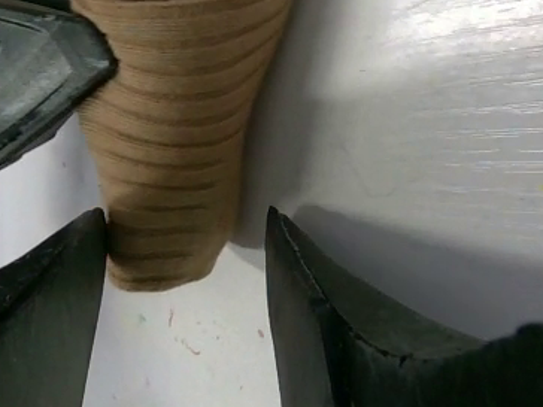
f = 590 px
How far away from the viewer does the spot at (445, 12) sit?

10.8 cm

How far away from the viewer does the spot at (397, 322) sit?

8.5 cm

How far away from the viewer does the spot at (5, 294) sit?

8.9 cm

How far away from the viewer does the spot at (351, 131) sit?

13.3 cm

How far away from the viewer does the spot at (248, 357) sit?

18.9 cm

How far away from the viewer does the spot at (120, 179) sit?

14.6 cm

